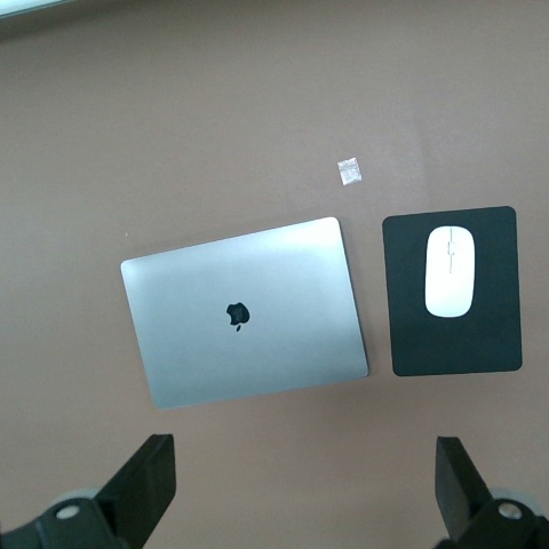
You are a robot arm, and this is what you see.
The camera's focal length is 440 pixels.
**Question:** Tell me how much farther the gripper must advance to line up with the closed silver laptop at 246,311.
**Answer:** 41.4 cm.

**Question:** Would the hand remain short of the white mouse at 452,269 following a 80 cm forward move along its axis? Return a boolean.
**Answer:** False

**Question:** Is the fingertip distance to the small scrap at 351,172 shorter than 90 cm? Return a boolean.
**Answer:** True

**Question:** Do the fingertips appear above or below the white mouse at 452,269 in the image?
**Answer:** The fingertips appear below the white mouse at 452,269 in the image.

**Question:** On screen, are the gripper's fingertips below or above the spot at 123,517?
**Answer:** In the camera image, the gripper's fingertips are above the spot at 123,517.

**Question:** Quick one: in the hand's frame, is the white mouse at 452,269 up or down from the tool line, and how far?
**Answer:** Go 4.0 cm up.

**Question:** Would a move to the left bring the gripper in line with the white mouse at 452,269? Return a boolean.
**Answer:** False

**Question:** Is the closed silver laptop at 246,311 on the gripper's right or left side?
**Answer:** Looks like left.

